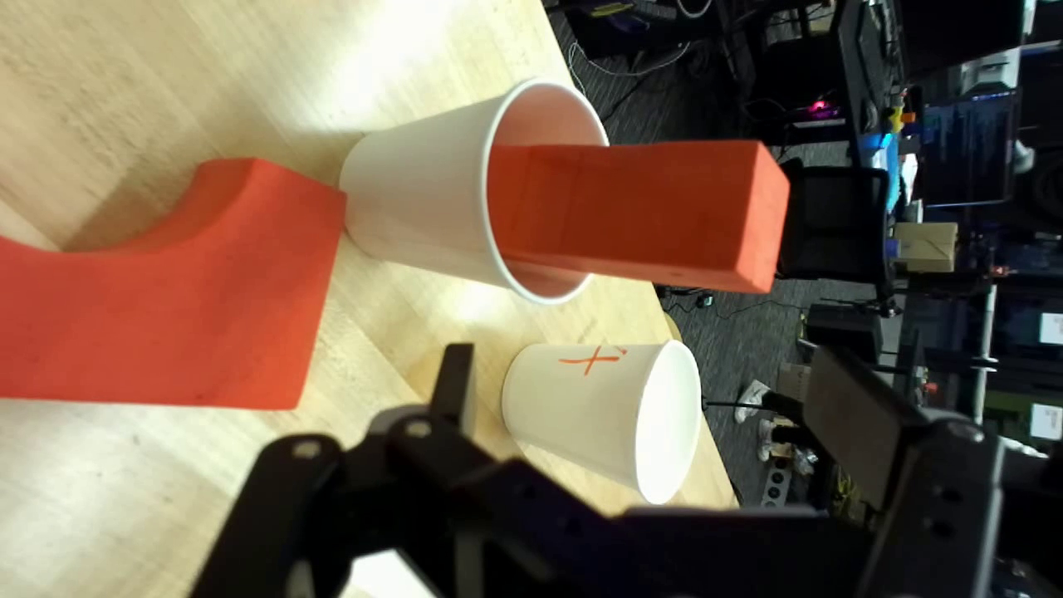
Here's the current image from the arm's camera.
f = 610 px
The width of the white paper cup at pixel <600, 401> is 6.7 cm.
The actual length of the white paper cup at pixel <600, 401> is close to 10.9 cm.
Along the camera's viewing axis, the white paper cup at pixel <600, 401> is 30.0 cm out.
